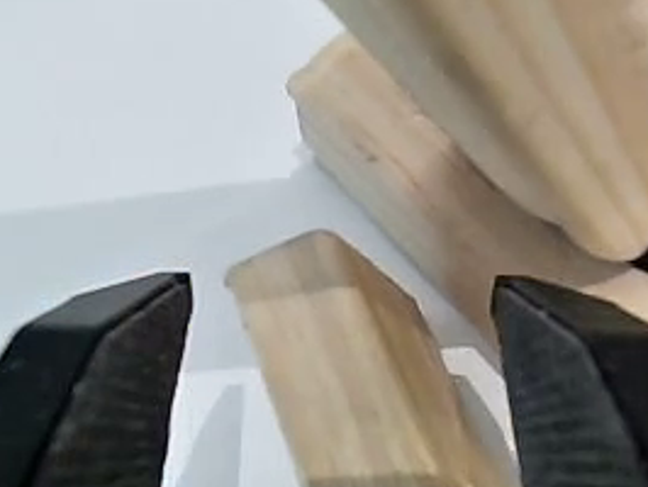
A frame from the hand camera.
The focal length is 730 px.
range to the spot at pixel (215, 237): 156 mm
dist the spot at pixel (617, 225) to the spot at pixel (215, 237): 87 mm
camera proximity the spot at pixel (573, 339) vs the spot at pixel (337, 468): the spot at pixel (573, 339)
